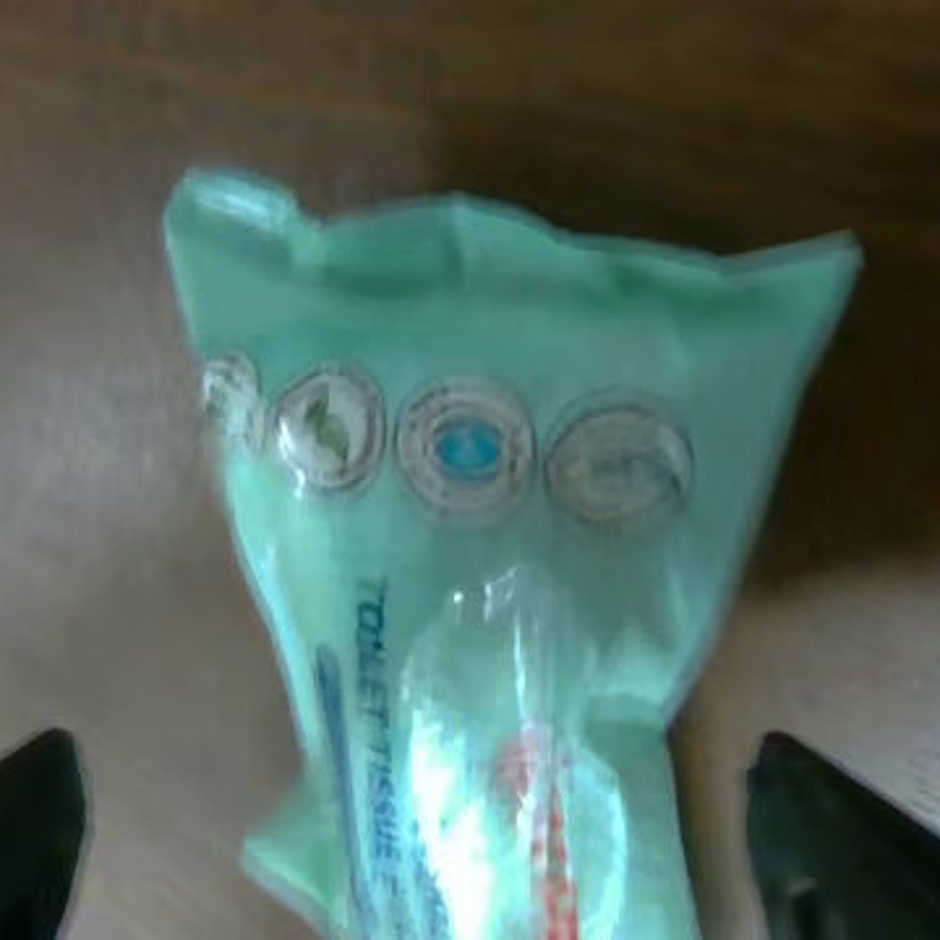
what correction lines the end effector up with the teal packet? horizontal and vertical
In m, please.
Jog 0.010 m to the right and 0.043 m up.

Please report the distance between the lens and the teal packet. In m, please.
About 0.085 m from the camera.

